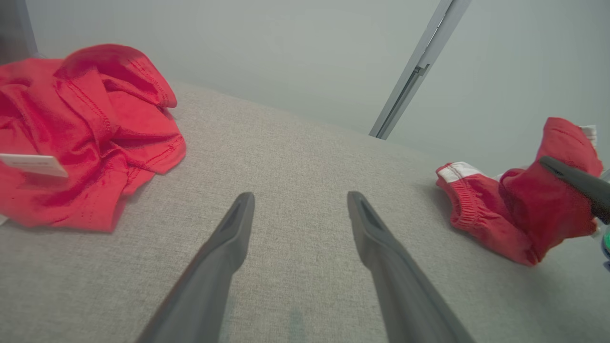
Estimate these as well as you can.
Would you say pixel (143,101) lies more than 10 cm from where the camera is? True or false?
true

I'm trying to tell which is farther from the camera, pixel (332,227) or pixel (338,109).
pixel (338,109)

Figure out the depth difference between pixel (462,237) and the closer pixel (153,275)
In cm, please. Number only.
13

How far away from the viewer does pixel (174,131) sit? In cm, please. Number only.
23

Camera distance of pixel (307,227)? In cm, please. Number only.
21

